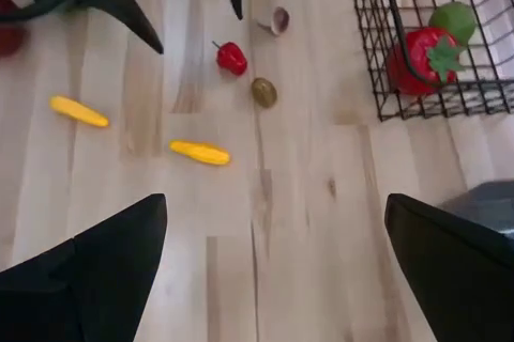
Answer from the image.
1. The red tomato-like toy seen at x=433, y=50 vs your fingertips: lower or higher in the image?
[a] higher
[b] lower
[a] higher
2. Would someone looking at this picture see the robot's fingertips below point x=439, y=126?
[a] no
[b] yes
[b] yes
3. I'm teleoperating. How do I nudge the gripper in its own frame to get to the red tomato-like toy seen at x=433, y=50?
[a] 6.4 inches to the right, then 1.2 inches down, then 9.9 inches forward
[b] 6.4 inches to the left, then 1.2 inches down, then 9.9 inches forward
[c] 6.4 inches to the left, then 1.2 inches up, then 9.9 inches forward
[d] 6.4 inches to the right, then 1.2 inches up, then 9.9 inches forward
[d] 6.4 inches to the right, then 1.2 inches up, then 9.9 inches forward
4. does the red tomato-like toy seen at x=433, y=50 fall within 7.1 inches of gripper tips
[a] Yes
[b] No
[b] No
